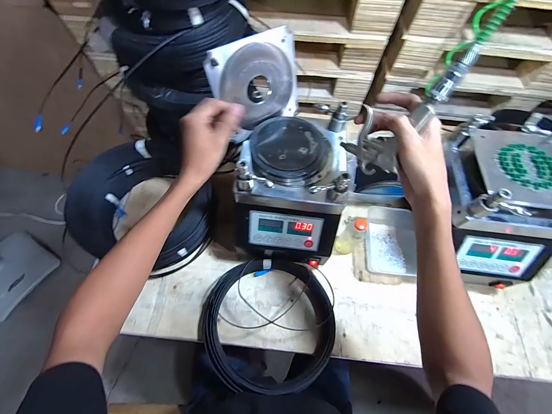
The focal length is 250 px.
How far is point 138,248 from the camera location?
1.148ft

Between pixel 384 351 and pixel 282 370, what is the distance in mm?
284

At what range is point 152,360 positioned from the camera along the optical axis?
4.076 ft

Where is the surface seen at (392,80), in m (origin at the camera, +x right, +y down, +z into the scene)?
(0.400, -0.435, 0.855)

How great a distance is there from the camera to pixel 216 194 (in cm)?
64.6

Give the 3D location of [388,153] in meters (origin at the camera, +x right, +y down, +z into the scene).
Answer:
(0.153, -0.073, 0.340)

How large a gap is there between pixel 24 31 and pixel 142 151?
135.1cm

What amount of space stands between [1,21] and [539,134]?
6.874ft

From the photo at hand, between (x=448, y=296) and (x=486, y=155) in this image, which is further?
(x=486, y=155)

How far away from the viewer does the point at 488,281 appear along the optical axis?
23.38 inches

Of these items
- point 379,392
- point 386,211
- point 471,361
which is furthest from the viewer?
point 379,392

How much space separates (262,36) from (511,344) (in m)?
0.862

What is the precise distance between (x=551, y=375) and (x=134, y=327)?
3.113 feet

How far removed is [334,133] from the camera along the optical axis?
21.72 inches

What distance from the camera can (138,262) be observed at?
0.350 m

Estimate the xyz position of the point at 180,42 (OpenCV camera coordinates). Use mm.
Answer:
(-196, -338, 510)

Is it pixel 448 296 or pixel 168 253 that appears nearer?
pixel 448 296

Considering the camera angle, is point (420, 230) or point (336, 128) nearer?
point (420, 230)

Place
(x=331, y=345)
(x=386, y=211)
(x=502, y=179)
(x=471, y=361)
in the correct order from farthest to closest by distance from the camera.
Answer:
(x=386, y=211), (x=331, y=345), (x=502, y=179), (x=471, y=361)

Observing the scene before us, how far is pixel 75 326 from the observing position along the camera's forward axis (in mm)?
294

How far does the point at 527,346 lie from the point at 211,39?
3.301 feet

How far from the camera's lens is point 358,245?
683mm

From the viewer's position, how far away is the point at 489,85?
0.861m
